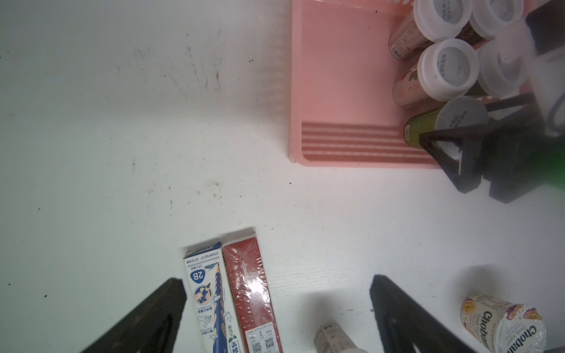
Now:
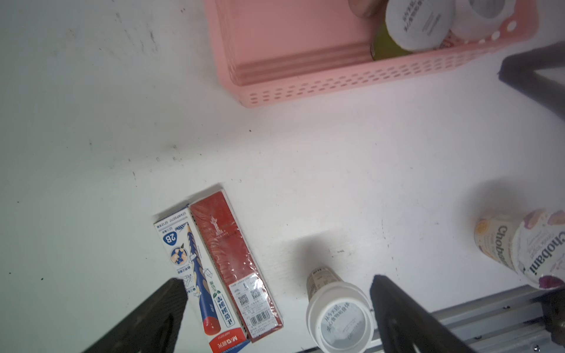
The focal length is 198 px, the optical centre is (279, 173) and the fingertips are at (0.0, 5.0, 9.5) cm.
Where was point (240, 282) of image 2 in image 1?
[257, 329]
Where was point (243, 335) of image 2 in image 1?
out of view
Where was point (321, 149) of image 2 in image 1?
[349, 213]
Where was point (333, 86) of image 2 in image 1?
[370, 162]
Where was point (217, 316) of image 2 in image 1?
out of view
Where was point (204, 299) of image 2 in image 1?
[220, 342]
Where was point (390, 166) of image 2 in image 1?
[402, 239]
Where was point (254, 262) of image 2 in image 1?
[273, 311]
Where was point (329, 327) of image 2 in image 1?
out of view
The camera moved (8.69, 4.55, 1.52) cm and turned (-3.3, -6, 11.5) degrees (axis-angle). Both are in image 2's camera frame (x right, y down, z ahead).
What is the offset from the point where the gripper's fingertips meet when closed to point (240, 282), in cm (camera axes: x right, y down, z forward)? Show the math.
Same point in image 1: (257, 329)
Lens distortion: small
With the camera's turn undone = (257, 329) rotated by (3.3, 6, -11.5) degrees = (307, 311)
Disparity in x = 307 - 240 = 67 px
Pixels from centre = 307 - 279 = 28 px
Depth = (focal length · move right - pixels from centre · move ahead) / disparity = (198 · 8.69 - 28 · 1.52) / 67 = (1720.62 - 42.56) / 67 = 1678.06 / 67 = 25.0 cm
Right of the camera ≈ -4.9 cm
Down from the camera ≈ 12.7 cm
Offset = (right, down, depth) - fingertips = (-4.9, 12.7, 25.0) - (0.0, 5.0, 9.5) = (-4.9, 7.7, 15.5) cm
If I closed now, would that point be between the fingertips? no
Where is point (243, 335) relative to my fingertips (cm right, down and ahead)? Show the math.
Same point in image 1: out of view, so can't triangulate
Estimated depth ≈ 25.8 cm
Right of the camera ≈ -4.6 cm
Down from the camera ≈ 19.7 cm
Offset = (right, down, depth) - fingertips = (-4.6, 19.7, 25.8) - (0.0, 5.0, 9.5) = (-4.6, 14.7, 16.3) cm
If I closed now, would that point be between the fingertips? no
